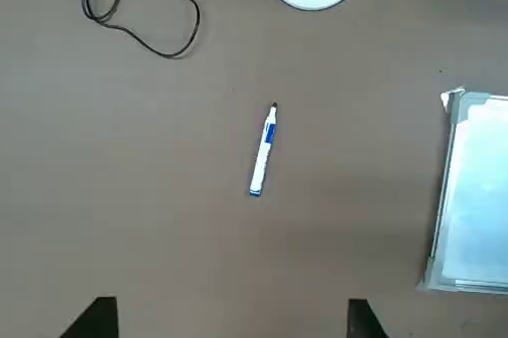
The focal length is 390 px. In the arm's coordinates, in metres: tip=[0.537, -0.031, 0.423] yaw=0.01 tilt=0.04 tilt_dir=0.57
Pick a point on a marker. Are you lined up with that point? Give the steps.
Marker: at (270, 122)
Spot straight below the gripper: (245, 182)
Error right in the picture ~ 0.036 m
Error up in the picture ~ 0.087 m
Picture right, in the arm's axes = (cos(yaw), sin(yaw)) = (cos(0.01), sin(0.01)) = (1.000, 0.010)
Picture up, in the arm's axes = (-sin(yaw), cos(yaw)) = (-0.010, 1.000)
Move = error right * picture right + error up * picture up = 0.036 * (1.000, 0.010) + 0.087 * (-0.010, 1.000) = (0.035, 0.087) m
New position = tip + move = (0.537, -0.031) + (0.035, 0.087) = (0.572, 0.056) m
Length of the move = sqrt(0.035**2 + 0.087**2) = 0.094 m
Lined up (within 0.02 m)? 0.094 >= 0.02, so no
